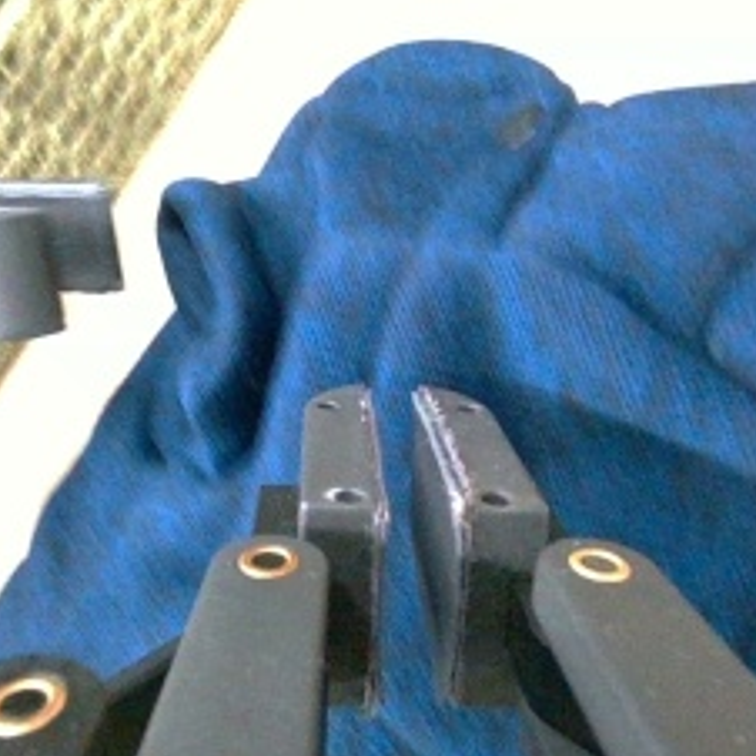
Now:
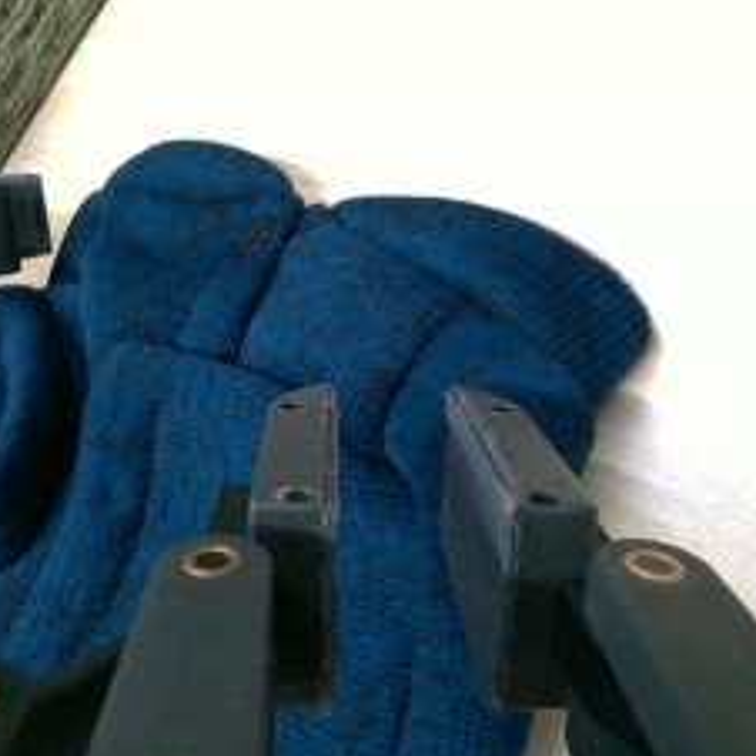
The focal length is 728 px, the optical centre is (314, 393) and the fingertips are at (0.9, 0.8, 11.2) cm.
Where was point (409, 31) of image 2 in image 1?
out of view
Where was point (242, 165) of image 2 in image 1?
[500, 61]
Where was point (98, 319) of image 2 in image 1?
[335, 202]
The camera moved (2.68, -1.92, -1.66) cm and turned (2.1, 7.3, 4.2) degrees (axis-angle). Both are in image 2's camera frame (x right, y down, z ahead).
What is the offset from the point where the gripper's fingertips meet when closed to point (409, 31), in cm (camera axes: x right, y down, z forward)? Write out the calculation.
In image 1: out of view, so can't triangulate
Depth ≈ 19.3 cm
Right of the camera = (x - centre x) * depth / focal length = (409 - 314) * 19.3 / 728 = 2.5 cm
Down from the camera = (y - centre y) * depth / focal length = (31 - 393) * 19.3 / 728 = -9.6 cm
Offset = (right, down, depth) - fingertips = (2.5, -9.6, 19.3) - (0.9, 0.8, 11.2) = (1.6, -10.4, 8.1) cm
Between the fingers? no
